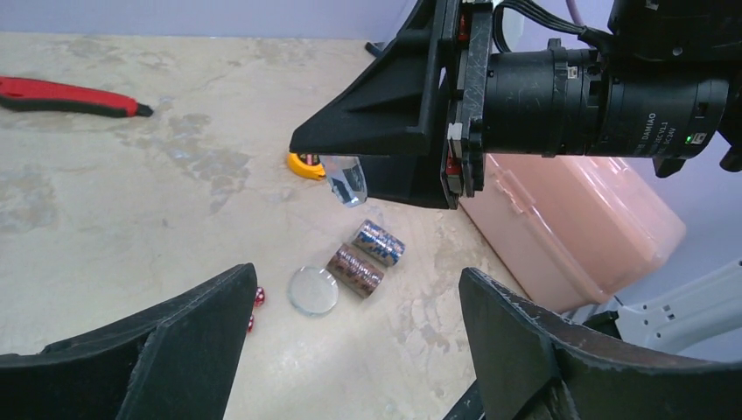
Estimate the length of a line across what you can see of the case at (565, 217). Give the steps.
Actual span ≈ 25.2 cm
Endpoints: (505, 263), (630, 168)
Span in pixels = √((630 - 505)² + (263 - 168)²) = 157 px
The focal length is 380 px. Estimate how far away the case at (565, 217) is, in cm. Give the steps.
Distance = focal length × actual span / span in pixels = 380 × 25.2 / 157 = 61.0 cm
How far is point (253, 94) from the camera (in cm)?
62.8
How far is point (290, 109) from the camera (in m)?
0.648
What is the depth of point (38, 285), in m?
0.344
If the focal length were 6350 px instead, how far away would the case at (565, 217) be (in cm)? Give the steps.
Distance = focal length × actual span / span in pixels = 6350 × 25.2 / 157 = 1019.2 cm
